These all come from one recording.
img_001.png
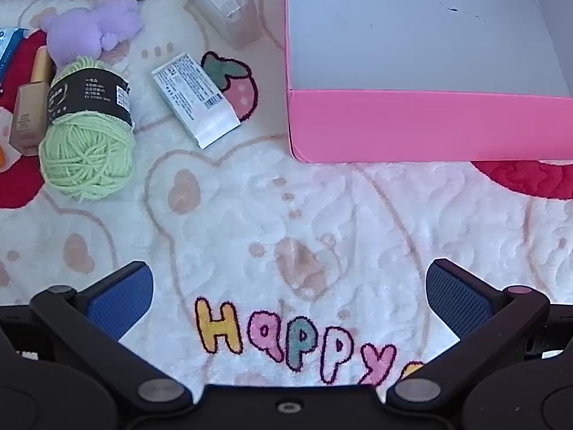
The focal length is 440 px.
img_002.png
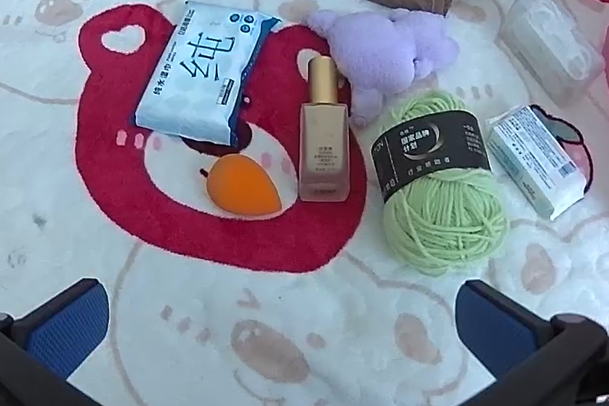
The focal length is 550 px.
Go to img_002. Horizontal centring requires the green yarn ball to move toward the left.
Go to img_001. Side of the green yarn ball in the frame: left.
